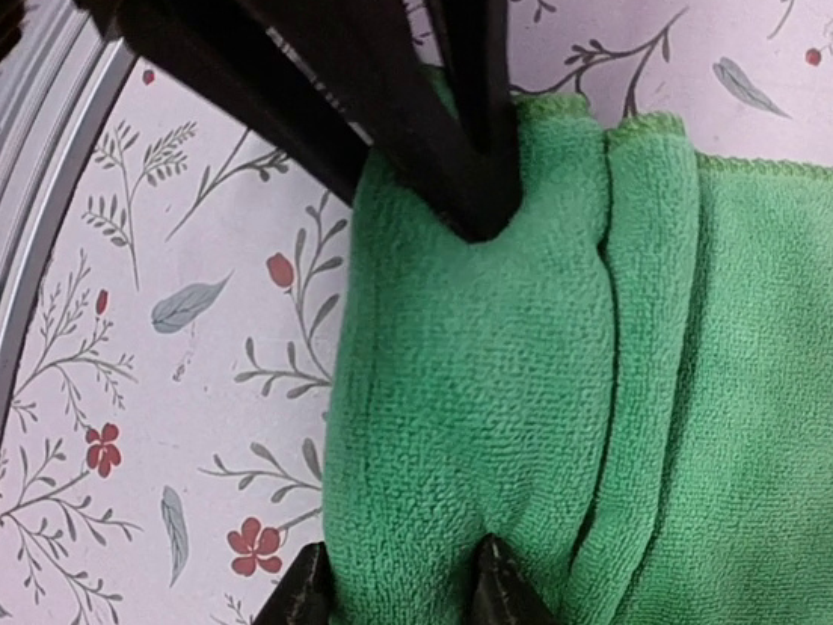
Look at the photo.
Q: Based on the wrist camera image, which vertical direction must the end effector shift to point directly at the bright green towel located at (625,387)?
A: up
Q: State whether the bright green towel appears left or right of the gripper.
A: right
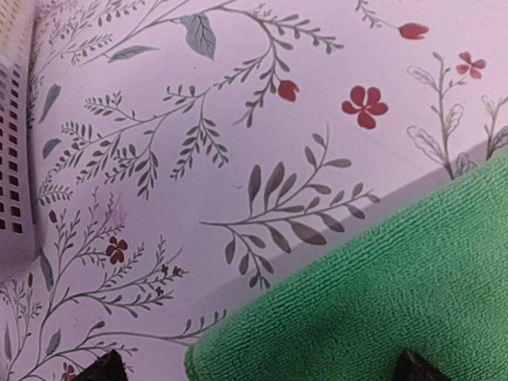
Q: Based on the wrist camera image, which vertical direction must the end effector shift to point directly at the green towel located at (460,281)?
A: up
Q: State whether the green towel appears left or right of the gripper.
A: right
